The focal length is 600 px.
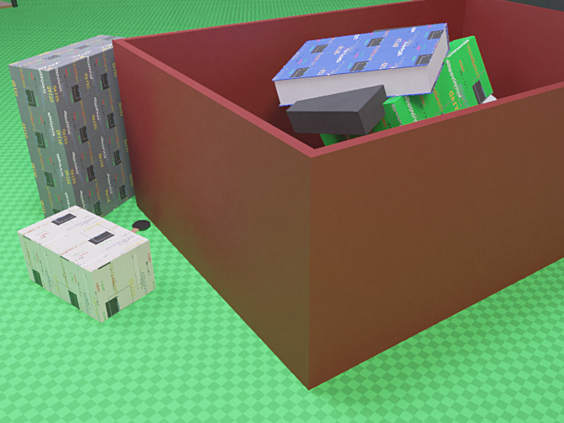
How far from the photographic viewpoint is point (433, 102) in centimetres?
67.9

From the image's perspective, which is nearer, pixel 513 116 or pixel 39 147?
pixel 513 116

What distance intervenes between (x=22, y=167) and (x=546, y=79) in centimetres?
80.4

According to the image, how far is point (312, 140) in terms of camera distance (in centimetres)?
92.0

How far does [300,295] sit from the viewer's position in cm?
48.2

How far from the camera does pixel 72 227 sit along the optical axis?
0.644 m

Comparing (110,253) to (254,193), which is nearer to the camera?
(254,193)

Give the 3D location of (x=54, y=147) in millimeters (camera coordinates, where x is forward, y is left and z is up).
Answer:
(706, 261, 74)

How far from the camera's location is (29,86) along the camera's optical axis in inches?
26.70

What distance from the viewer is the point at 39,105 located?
68.5 cm

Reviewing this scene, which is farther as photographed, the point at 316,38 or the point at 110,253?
the point at 316,38

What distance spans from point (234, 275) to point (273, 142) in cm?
18.4

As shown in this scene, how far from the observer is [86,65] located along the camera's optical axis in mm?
705

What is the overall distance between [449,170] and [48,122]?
45.3 centimetres

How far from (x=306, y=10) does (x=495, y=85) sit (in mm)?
1127

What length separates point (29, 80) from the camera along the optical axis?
2.212 feet

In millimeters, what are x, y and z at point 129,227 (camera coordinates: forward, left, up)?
(766, 191, -20)
